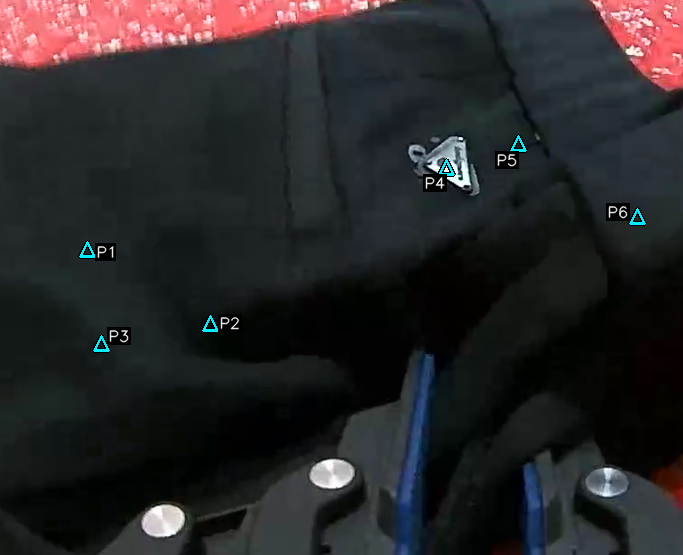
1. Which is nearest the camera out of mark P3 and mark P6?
It's mark P6.
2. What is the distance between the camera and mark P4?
I'd say 14.6cm.
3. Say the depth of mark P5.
Roughly 14.8cm from the viewpoint.
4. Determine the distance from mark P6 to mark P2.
Roughly 9.9cm in a straight line.
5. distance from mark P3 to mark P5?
Roughly 12.5cm in a straight line.
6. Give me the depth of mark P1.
Somewhere near 14.5cm.
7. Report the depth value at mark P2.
The depth is 13.4cm.
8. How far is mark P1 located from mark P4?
About 10.3cm apart.
